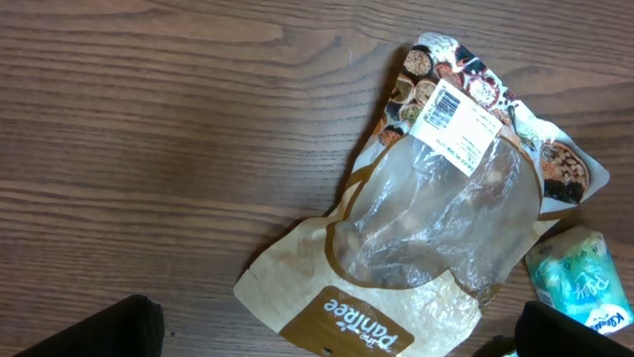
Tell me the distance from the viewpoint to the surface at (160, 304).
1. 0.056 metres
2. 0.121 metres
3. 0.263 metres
3
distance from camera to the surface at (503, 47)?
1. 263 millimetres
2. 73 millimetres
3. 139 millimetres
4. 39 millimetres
1
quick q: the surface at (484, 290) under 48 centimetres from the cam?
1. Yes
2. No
1
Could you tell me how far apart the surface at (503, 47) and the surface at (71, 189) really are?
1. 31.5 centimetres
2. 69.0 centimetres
1
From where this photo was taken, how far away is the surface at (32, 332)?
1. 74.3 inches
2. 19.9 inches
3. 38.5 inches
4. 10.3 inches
4
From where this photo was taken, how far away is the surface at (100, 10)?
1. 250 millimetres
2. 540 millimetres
1
